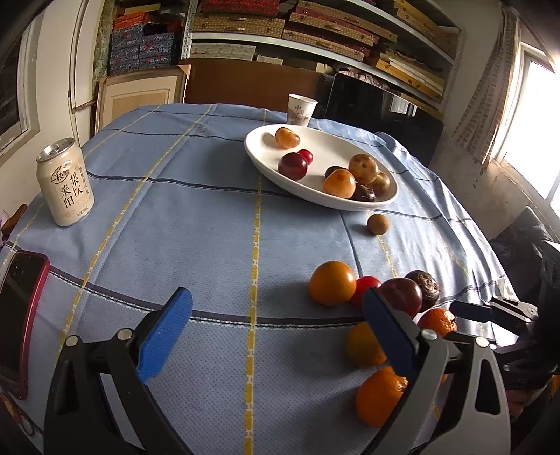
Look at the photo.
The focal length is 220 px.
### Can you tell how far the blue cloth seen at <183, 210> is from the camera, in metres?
0.22 m

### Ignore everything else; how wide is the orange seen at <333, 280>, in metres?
0.04 m

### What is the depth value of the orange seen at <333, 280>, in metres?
0.16 m

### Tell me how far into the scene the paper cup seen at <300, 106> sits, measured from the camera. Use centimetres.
45 cm

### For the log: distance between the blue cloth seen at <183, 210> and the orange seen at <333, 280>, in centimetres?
17 cm

